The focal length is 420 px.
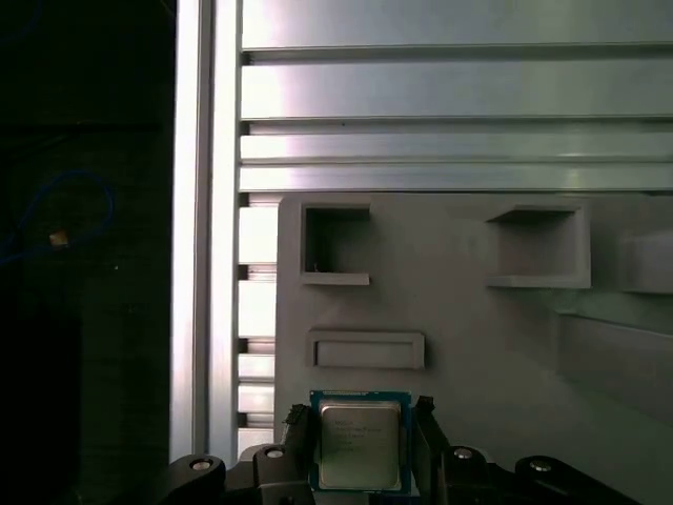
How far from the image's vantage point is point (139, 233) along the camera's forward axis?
1.117 m

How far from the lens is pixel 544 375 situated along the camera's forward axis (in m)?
0.212

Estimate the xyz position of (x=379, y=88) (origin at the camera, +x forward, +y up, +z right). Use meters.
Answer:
(0.229, 0.093, 0.024)

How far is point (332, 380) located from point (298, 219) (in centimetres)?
8.8

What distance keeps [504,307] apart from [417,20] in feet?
0.537

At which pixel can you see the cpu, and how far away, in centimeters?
[360,447], 14.9 centimeters

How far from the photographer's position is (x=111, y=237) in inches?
44.14

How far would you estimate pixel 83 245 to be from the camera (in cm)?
112.5

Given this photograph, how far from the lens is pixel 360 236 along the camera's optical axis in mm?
220

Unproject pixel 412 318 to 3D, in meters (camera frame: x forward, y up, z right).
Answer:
(0.217, -0.031, 0.040)

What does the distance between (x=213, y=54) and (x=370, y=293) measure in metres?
0.162

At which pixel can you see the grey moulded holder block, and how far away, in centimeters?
(452,317), 21.6 centimeters

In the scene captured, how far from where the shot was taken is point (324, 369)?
0.217 meters

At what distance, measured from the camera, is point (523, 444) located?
21.1 centimetres

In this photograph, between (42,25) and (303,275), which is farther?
(42,25)

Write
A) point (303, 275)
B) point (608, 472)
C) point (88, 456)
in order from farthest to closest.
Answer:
point (88, 456) > point (608, 472) > point (303, 275)

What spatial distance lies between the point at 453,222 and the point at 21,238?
1.303 meters

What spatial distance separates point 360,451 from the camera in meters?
0.149

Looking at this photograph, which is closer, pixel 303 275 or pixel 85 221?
pixel 303 275
